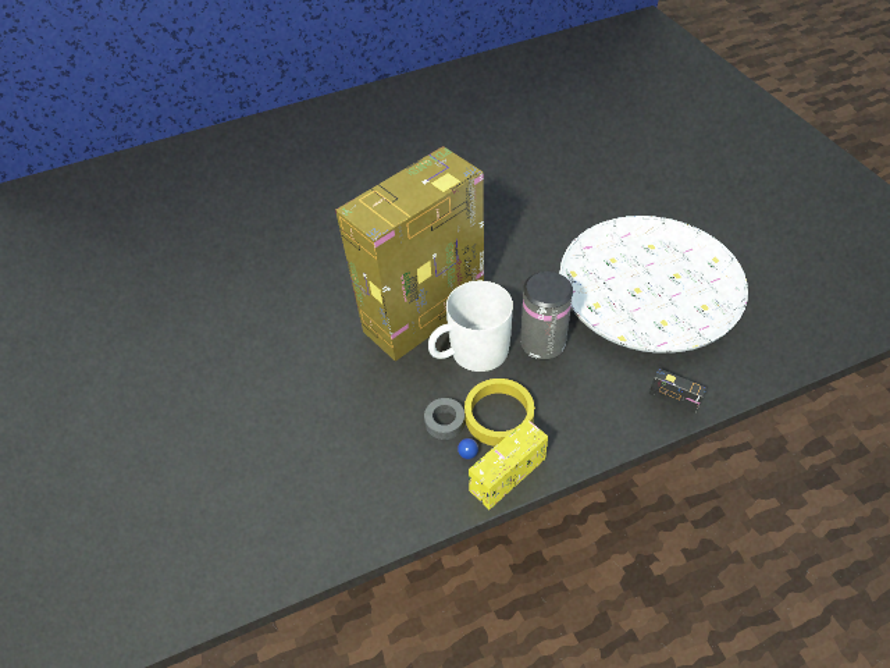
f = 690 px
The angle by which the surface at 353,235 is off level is 89°.
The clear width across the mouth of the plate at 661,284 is 27 cm.
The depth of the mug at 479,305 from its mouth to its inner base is 9 cm.
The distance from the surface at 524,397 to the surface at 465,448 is 11 cm.
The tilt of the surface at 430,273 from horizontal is 90°.
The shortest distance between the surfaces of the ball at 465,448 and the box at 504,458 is 3 cm.
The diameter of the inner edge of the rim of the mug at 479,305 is 9 cm.
